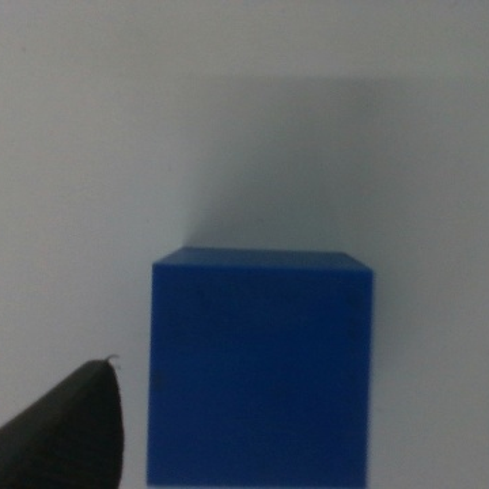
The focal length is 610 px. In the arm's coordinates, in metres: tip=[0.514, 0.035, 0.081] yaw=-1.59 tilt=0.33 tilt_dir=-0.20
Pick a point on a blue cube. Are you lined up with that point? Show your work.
Blue cube: pixel (261, 367)
Going straight down, the gripper lands at: (301, 359)
Gap right in the picture ≈ -0.010 m
Gap up in the picture ≈ -0.001 m
Picture right, in the arm's axes = (cos(yaw), sin(yaw)) = (cos(-1.59), sin(-1.59)) = (-0.019, -1.000)
Picture up, in the arm's axes = (-sin(yaw), cos(yaw)) = (1.000, -0.019)
Move = gap right · picture right + gap up · picture up = -0.010 · (-0.019, -1.000) + (-0.001) · (1.000, -0.019) = (-0.001, 0.010) m
Goal = tip + move = (0.514, 0.035) + (-0.001, 0.010) = (0.513, 0.045) m
Distance to move = √((-0.001)² + 0.010²) = 0.010 m
Lined up (within 0.02 m)? 0.010 < 0.02, so yes
